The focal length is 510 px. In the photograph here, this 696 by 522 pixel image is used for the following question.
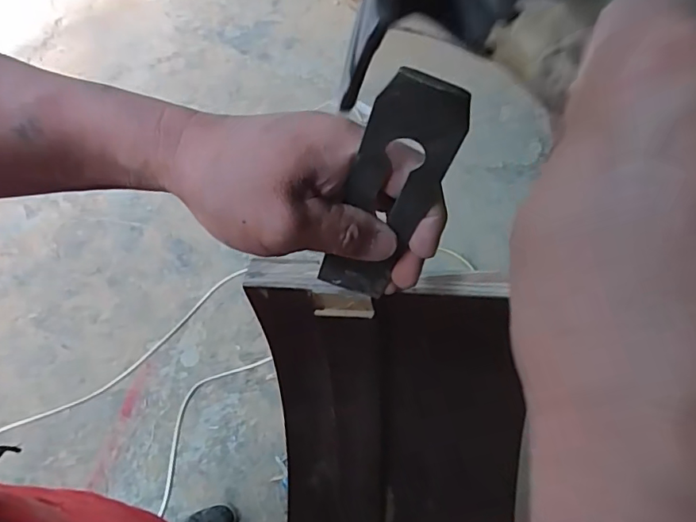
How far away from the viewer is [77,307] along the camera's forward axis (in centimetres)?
166.9

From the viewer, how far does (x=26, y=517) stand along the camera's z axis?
377mm

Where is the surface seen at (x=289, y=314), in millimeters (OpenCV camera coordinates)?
(-42, 39, 371)

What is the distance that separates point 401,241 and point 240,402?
1.34 m

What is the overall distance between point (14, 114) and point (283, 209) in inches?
5.51

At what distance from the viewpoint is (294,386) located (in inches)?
17.74

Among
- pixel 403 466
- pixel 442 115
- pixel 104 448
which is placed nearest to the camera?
pixel 442 115

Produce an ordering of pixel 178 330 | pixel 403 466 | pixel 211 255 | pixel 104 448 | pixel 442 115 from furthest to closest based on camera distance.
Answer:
1. pixel 211 255
2. pixel 178 330
3. pixel 104 448
4. pixel 403 466
5. pixel 442 115

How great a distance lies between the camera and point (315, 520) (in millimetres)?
491

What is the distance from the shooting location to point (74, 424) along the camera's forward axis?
1441 mm

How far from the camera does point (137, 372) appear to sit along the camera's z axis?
1542 millimetres

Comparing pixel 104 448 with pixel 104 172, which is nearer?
pixel 104 172

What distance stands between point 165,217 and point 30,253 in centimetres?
47.9

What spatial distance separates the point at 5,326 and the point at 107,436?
52.2 centimetres

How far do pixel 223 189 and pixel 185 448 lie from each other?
1.36 metres

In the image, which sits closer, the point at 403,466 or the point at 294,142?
the point at 294,142

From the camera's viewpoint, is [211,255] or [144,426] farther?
[211,255]

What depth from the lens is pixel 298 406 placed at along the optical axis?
1.527 feet

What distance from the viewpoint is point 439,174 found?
0.805 ft

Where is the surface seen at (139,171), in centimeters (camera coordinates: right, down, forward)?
(-10.5, -4.5, 25.8)

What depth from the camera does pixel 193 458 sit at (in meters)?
1.41

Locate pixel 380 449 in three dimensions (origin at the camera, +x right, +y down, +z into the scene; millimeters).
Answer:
(30, 173, 470)

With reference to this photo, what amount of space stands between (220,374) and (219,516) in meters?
0.40
